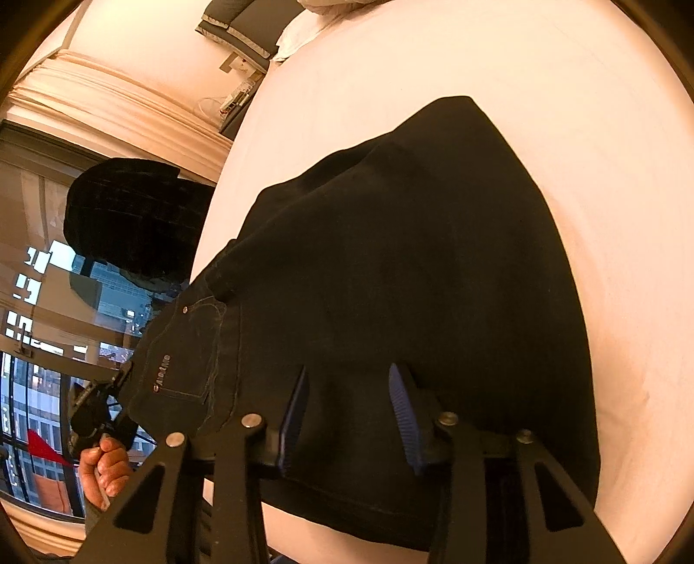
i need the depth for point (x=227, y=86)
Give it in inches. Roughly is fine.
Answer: Around 54in.
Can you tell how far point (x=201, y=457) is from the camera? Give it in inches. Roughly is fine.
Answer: Around 2in.
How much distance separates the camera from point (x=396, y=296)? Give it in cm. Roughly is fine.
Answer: Around 12cm.
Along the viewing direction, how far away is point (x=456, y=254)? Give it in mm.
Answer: Around 104mm.
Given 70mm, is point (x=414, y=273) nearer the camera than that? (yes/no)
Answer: No.
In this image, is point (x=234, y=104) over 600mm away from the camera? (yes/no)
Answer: Yes.
